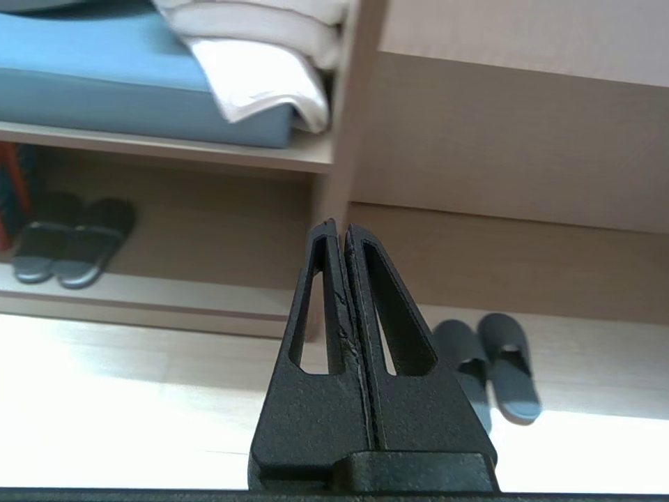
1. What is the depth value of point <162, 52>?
675 millimeters, roughly.
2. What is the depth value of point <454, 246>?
1259 millimeters, roughly.
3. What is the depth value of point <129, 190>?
1112 millimeters, roughly.
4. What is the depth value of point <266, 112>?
652 millimeters, roughly.
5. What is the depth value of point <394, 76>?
1115 millimeters, roughly.
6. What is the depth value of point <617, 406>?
951 millimeters, roughly.
